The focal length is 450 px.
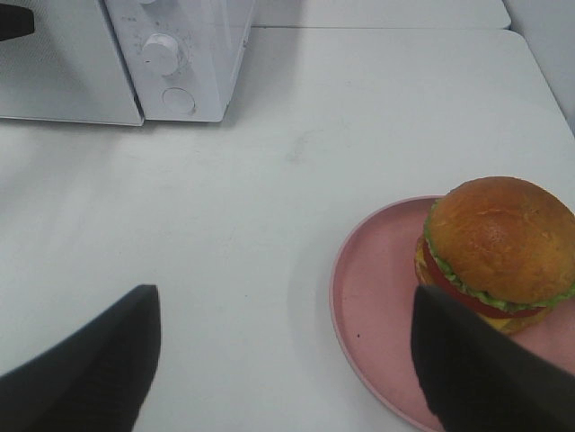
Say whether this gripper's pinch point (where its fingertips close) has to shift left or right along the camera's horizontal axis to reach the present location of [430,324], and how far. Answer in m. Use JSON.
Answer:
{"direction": "right", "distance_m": 0.034}

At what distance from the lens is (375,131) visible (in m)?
0.53

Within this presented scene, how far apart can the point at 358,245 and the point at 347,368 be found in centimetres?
10.8

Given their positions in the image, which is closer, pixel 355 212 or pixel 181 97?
pixel 355 212

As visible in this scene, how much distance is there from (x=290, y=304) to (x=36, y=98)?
38.5cm

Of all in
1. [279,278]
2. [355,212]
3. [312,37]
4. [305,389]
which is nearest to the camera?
[305,389]

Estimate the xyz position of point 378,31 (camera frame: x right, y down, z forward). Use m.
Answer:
(0.137, -0.255, 0.683)

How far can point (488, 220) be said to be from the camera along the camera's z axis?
31.3 cm

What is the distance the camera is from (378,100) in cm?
57.2

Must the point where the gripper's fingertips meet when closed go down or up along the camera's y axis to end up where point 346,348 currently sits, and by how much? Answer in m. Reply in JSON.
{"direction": "down", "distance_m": 0.083}

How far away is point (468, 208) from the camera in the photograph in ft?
1.07

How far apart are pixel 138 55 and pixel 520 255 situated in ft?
1.30

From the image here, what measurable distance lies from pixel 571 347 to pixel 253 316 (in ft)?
0.83

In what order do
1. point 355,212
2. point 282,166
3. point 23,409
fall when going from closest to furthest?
1. point 23,409
2. point 355,212
3. point 282,166

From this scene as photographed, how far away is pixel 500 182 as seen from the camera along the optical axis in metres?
0.33

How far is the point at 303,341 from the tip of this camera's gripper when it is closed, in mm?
260

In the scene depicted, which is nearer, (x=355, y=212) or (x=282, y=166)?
(x=355, y=212)

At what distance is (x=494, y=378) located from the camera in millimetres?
81

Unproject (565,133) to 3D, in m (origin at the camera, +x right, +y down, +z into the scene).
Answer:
(0.319, -0.076, 0.522)

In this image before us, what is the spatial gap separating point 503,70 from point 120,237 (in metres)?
0.53

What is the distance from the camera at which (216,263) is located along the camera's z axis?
418 mm

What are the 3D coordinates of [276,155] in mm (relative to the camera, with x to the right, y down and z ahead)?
(-13, -50, 511)

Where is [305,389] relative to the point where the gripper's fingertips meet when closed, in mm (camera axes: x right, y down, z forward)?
(13, 112, 221)

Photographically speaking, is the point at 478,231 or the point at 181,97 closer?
the point at 478,231

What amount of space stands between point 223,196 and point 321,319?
16.9cm

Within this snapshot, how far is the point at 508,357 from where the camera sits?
0.08 m

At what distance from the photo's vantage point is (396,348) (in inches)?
14.07
